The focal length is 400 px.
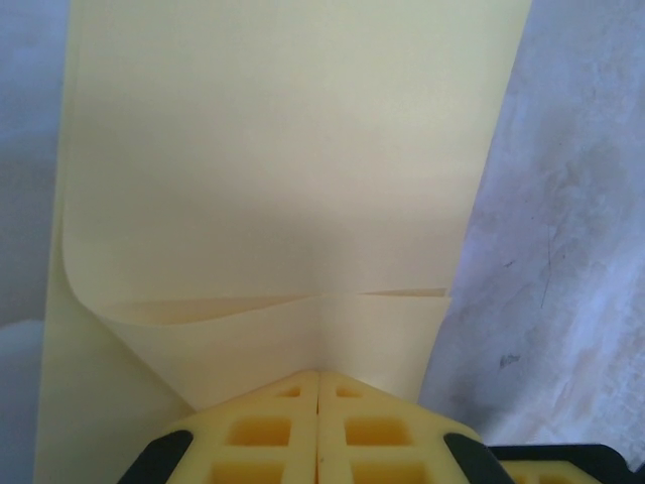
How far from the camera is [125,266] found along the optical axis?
0.063m

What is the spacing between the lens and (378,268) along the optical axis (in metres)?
0.096

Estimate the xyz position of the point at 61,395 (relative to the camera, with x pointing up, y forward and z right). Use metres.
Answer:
(-0.024, 0.062, -0.040)

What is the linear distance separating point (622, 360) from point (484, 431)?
15.2 centimetres

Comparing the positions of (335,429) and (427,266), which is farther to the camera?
(427,266)

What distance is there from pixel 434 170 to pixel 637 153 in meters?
0.132

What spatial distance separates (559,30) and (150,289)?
0.128 m

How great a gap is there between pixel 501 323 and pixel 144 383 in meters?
0.118

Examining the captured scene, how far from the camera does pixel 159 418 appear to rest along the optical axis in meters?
0.074

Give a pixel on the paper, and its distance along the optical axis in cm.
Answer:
(292, 151), 7.5 cm

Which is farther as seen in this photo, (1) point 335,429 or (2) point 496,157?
(2) point 496,157

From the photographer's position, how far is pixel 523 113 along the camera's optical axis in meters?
0.113

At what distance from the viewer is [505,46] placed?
0.101 m

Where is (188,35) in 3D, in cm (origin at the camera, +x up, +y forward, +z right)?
(3.1, 5.9, -1.9)

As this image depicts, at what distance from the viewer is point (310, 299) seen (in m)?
0.087

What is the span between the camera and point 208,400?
0.079 meters

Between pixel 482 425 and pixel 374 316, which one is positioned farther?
pixel 482 425

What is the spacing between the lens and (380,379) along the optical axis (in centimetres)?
10.8
